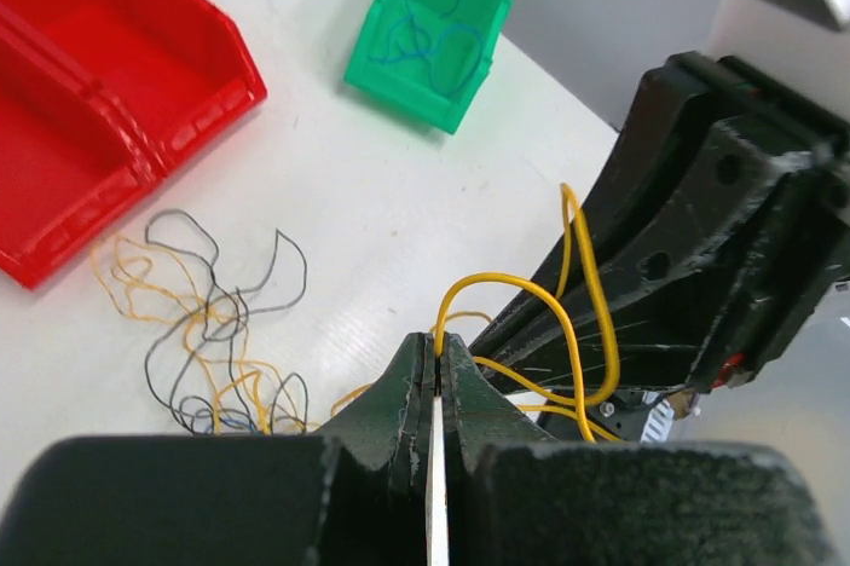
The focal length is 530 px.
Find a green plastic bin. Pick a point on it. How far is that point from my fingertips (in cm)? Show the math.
Where the fingertips would meet: pixel (439, 346), depth ≈ 14.9 cm
Green plastic bin: pixel (432, 24), depth ≈ 57.3 cm
Ahead = object depth - fingertip depth = 57.3 - 14.9 = 42.4 cm
Right of the fingertips ≈ -1.2 cm
Down from the fingertips ≈ -29.9 cm
Straight-line distance = sqrt(ahead^2 + right^2 + down^2) = sqrt(42.4^2 + (-1.2)^2 + (-29.9)^2) = 51.9 cm
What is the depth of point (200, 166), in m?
0.439
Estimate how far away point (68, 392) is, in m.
0.354
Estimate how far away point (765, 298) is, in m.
0.156
